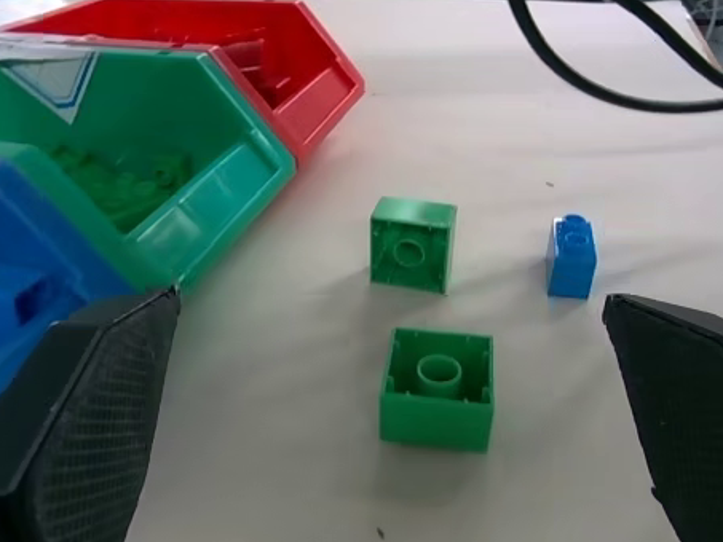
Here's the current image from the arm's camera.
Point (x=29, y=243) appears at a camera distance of 0.17 m.
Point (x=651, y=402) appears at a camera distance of 0.09 m.
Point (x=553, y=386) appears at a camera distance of 0.20 m.
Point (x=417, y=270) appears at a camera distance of 0.25 m.
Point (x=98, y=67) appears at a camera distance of 0.27 m.
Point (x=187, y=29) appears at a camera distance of 0.37 m.
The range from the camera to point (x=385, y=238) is 0.24 m.
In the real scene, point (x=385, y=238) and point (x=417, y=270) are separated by 0.02 m, point to point.
